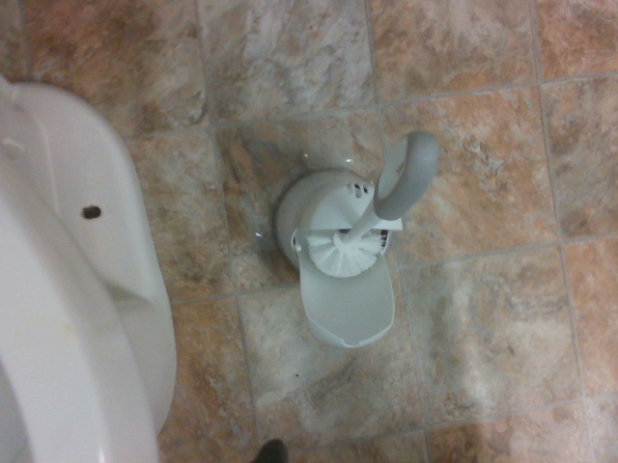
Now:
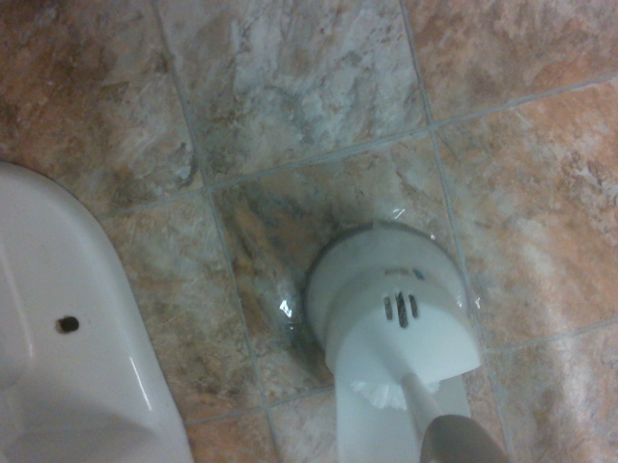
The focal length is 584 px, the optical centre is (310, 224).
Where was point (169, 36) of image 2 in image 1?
[201, 13]
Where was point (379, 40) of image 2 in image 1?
[349, 40]
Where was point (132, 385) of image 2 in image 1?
[135, 267]
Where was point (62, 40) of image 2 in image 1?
[121, 3]
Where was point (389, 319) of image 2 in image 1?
[349, 193]
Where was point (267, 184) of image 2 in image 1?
[258, 130]
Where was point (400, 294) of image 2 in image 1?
[356, 183]
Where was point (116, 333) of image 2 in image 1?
[128, 225]
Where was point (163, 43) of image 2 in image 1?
[196, 17]
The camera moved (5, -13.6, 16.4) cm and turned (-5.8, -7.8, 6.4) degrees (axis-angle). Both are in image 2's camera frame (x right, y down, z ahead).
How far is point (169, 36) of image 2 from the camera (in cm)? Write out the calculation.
Match in image 1: (201, 13)
Lens distortion: small
Corrected for the turn = (201, 13) rotated by (5.8, 7.8, -6.4) degrees = (252, -42)
Disparity in x = 252 − 169 = 83 px
Pixels from centre = 252 − 310 = -58 px
Depth = (focal length × move right − pixels from centre × move ahead) ÷ disparity = (584 × 5 − (-58) × 16.4) ÷ 83 = (2920 − (-951.2)) ÷ 83 = 3871.2 ÷ 83 = 46.6 cm
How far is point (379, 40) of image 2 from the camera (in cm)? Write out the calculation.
Match in image 1: (349, 40)
Lens distortion: small
Corrected for the turn = (349, 40) rotated by (5.8, 7.8, -6.4) degrees = (408, -39)
Disparity in y = -39 − 40 = -79 px
Pixels from centre = -39 − 224 = -263 px
Depth = (focal length × move down − pixels from centre × move ahead) ÷ disparity = (584 × (-13.6) − (-263) × 16.4) ÷ (-79) = (-7942.4 − (-4313.2)) ÷ (-79) = -3629.2 ÷ (-79) = 45.9 cm
